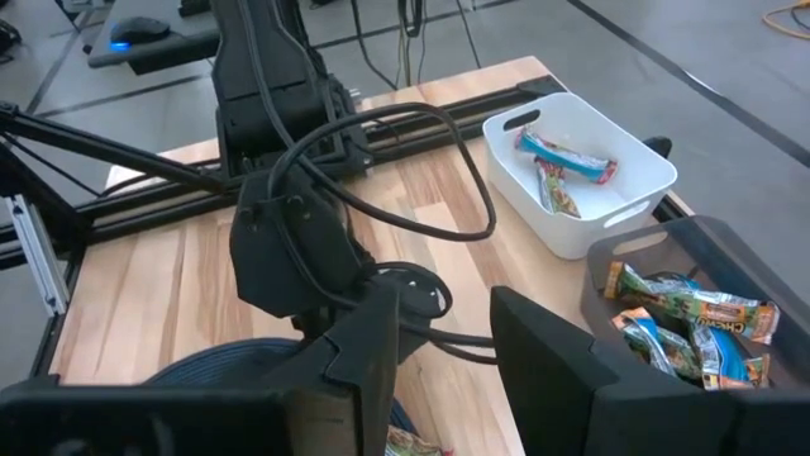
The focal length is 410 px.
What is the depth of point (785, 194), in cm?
153.6
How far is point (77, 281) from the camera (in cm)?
53.5
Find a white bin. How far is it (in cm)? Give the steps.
Position in the image: (589, 137)
Edges: (527, 222), (605, 117)
Span in the image = sqrt((605 - 527)^2 + (222 - 117)^2) = 131 px
Actual span: about 16.4 cm
Depth = focal length * actual span / span in the image = 410 * 16.4 / 131 = 51.3 cm
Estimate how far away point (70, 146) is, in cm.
46.6
